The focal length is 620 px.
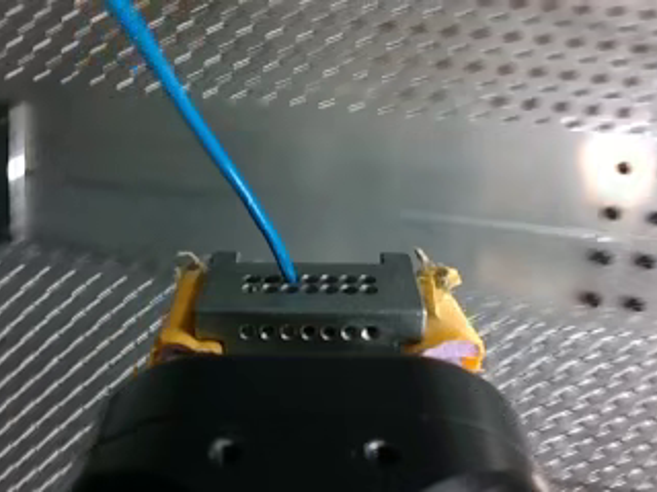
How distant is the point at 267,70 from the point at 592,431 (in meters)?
0.362

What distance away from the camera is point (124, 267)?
0.478 meters

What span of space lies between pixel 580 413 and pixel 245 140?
0.325 m

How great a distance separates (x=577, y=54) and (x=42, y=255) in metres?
0.417

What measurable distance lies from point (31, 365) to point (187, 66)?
27.6 centimetres

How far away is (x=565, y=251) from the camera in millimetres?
448

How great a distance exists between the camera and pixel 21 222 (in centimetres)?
47.7

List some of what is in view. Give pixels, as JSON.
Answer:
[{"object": "connector", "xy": [306, 298]}]

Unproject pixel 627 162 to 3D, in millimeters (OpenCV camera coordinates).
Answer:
(204, -57, 431)

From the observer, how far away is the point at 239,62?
0.437 metres

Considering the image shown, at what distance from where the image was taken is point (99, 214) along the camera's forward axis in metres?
0.471

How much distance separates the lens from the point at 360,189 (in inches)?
17.81

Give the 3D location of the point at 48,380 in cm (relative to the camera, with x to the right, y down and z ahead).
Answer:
(-23.1, 11.1, 50.4)

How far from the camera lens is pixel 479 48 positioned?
16.71 inches

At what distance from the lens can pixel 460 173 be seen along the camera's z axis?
44.4cm
